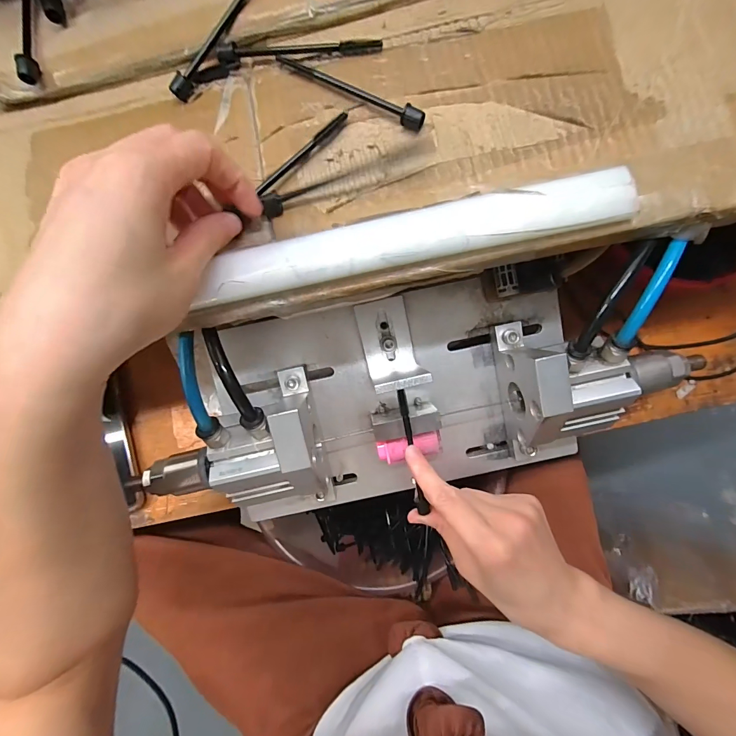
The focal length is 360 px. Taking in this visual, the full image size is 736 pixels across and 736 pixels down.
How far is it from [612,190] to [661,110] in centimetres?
6.5

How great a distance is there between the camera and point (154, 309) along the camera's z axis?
0.462ft

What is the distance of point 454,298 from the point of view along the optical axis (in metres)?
0.28

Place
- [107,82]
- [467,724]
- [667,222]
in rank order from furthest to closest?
[467,724], [107,82], [667,222]

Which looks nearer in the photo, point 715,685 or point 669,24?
point 669,24

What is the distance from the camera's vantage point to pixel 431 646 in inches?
13.21

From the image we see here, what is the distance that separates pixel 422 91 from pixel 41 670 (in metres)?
0.38

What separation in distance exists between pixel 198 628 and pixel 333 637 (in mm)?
140

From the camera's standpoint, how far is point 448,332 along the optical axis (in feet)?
0.92

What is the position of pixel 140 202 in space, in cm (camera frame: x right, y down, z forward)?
(-8.6, -6.2, 13.5)

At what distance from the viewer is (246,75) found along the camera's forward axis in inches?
8.83

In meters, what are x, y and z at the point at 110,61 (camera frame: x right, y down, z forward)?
(-0.161, -0.193, 0.225)

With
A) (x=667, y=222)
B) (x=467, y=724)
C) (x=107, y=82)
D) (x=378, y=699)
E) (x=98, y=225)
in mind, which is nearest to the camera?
(x=98, y=225)

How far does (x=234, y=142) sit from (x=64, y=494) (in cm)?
20.7

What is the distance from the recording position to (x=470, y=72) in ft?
0.69

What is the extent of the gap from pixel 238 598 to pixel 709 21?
1.915 feet

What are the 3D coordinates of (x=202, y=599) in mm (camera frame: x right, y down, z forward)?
(-175, 245, 378)

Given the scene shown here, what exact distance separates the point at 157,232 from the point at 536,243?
0.18 m

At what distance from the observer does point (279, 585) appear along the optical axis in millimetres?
397

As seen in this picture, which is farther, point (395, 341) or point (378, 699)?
point (378, 699)

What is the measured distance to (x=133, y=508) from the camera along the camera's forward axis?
31.2 centimetres

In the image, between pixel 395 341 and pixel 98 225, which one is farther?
pixel 395 341

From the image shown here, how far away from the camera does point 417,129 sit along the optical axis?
0.21 meters
